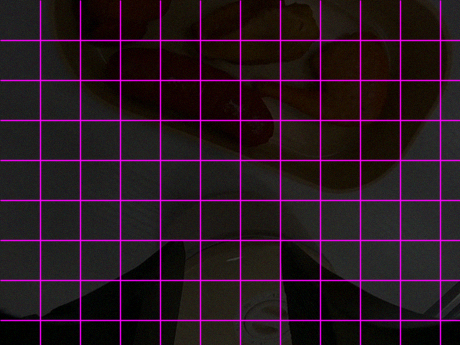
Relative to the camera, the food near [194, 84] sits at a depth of 7 inches.
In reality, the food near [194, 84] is 1 inch wide.
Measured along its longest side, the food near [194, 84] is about 4 inches.
